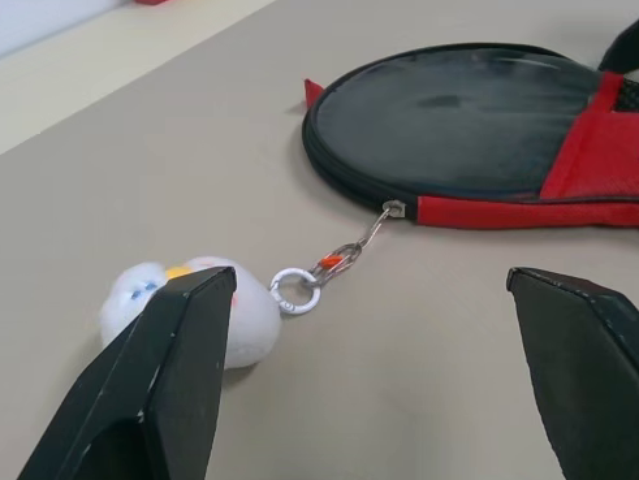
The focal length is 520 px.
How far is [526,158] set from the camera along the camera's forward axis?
0.256 metres

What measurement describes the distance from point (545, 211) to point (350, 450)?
0.441 ft

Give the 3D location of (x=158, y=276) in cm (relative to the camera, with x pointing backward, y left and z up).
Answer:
(-18.2, 5.7, -1.3)

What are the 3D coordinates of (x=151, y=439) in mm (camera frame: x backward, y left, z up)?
(-61, 20, -23)

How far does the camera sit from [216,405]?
0.085 m

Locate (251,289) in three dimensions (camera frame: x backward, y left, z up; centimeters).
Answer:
(-18.2, 2.4, -1.7)

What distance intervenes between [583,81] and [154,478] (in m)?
0.328

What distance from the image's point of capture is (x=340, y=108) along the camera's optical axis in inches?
12.66

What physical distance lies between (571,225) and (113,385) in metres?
0.215

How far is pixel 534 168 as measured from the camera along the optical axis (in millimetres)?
248

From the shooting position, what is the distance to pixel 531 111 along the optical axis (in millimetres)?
290

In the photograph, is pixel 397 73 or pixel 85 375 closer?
pixel 85 375

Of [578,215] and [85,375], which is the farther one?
[578,215]

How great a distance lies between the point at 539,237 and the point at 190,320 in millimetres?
195

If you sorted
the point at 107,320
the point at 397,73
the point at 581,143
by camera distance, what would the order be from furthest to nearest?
the point at 397,73 > the point at 581,143 > the point at 107,320

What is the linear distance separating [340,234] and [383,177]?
0.116 feet

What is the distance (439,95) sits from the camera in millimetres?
320

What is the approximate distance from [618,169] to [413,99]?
0.433 feet

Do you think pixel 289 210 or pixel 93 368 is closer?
pixel 93 368

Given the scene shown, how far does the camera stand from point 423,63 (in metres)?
0.357

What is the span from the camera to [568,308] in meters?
0.080

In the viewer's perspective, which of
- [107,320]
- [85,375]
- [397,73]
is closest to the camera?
[85,375]

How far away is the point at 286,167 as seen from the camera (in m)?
0.312
